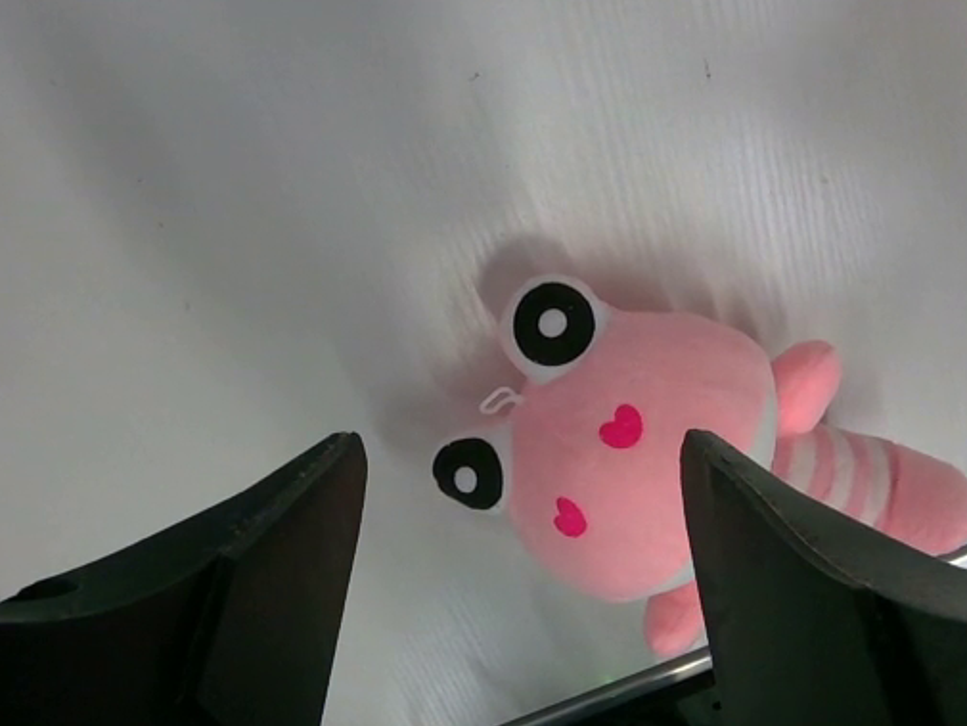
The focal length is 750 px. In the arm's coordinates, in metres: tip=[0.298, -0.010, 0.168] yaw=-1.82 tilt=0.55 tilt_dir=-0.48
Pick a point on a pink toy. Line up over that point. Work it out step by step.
Pink toy: pixel (579, 464)
Spot straight below the gripper: (471, 274)
Gap right in the picture ≈ 0.031 m
Gap up in the picture ≈ -0.051 m
Picture right, in the arm's axes = (cos(yaw), sin(yaw)) = (cos(-1.82), sin(-1.82)) = (-0.247, -0.969)
Picture up, in the arm's axes = (-sin(yaw), cos(yaw)) = (0.969, -0.247)
Move = gap right × picture right + gap up × picture up = 0.031 × (-0.247, -0.969) + (-0.051) × (0.969, -0.247) = (-0.057, -0.017) m
New position = tip + move = (0.298, -0.010) + (-0.057, -0.017) = (0.241, -0.027) m
Distance to move = √((-0.057)² + (-0.017)²) = 0.059 m
Lined up before the move (within 0.02 m)? 0.059 ≥ 0.02, so no
